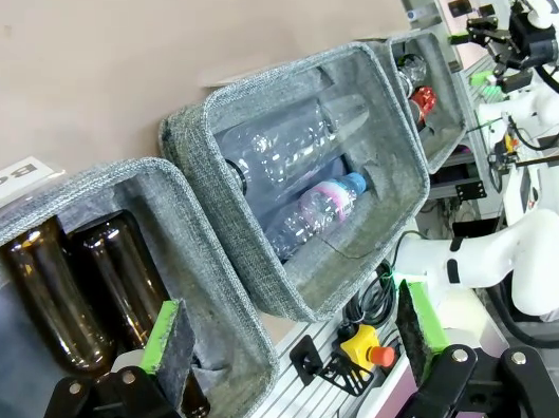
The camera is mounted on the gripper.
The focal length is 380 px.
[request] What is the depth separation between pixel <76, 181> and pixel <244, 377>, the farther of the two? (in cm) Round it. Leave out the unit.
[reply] 11
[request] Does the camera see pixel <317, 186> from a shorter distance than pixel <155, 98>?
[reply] no
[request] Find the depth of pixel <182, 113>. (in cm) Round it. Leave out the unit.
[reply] 32
